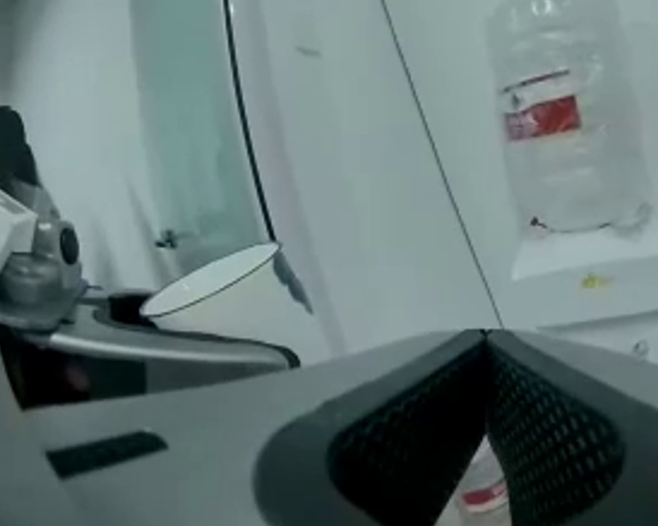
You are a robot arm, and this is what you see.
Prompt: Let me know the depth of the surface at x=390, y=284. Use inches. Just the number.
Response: 40.3

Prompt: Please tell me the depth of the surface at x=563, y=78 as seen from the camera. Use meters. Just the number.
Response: 0.415

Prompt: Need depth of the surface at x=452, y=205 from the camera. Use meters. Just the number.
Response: 0.837

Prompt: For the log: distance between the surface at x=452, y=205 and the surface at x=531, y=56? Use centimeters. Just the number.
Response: 43.9

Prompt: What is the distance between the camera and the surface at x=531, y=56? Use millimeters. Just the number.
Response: 440

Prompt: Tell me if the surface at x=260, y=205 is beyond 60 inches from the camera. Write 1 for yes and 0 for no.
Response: 0

